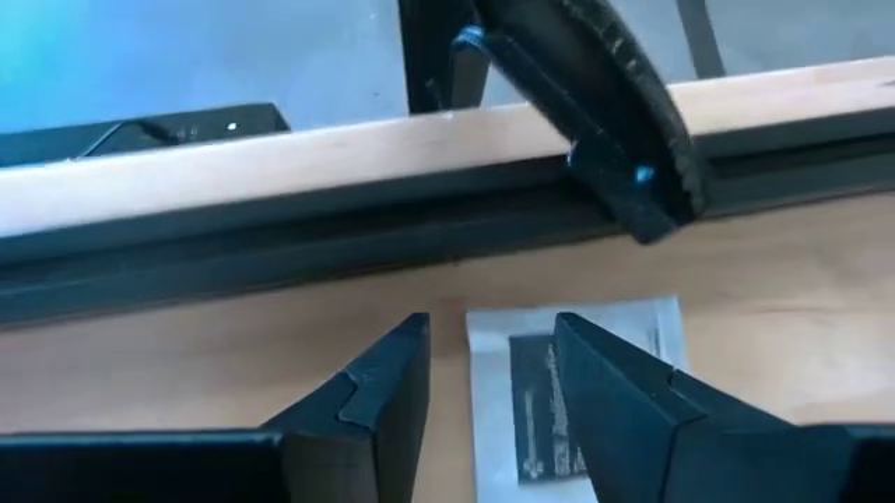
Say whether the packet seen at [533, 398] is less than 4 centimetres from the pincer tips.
yes
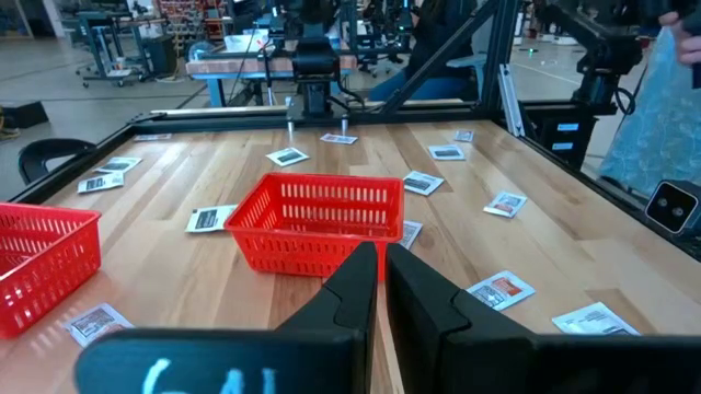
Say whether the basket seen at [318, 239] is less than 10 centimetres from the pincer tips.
no
